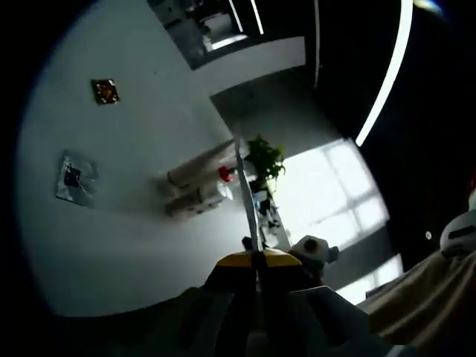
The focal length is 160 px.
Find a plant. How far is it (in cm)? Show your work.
Pixel: (266, 159)
Edge pixels: (258, 136), (272, 179)
Size in the image = √((272 − 258)² + (179 − 136)²) = 45 px
True size ≈ 32.8 cm
Distance from the camera = focal length × true size ÷ size in the image = 160 × 32.8 ÷ 45 = 116.6 cm
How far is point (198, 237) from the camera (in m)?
0.340
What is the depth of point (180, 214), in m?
0.290
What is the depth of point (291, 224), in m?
2.242
